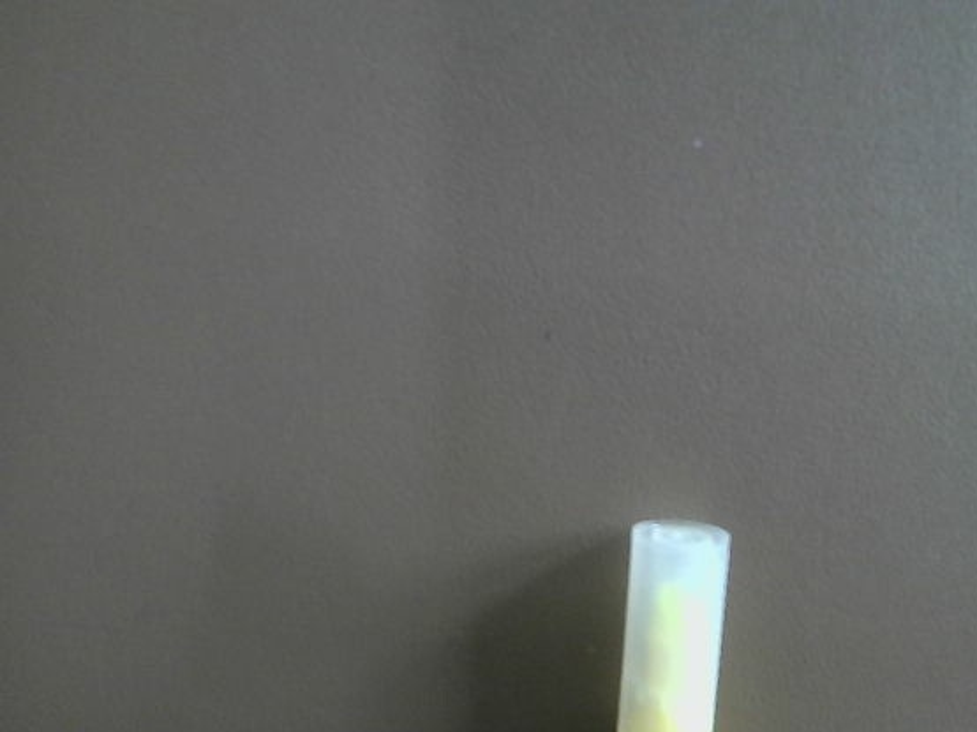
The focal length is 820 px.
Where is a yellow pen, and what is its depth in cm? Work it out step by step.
Location: (679, 556)
Opposite edges: (621, 681), (715, 688)
Apparent span = sqrt((715 - 621)^2 + (688 - 681)^2) = 94 px
True span: about 1.5 cm
Depth = focal length * true span / apparent span = 820 * 1.5 / 94 = 13.1 cm
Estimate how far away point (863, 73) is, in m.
0.128
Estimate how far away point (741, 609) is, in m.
0.138
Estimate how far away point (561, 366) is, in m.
0.132
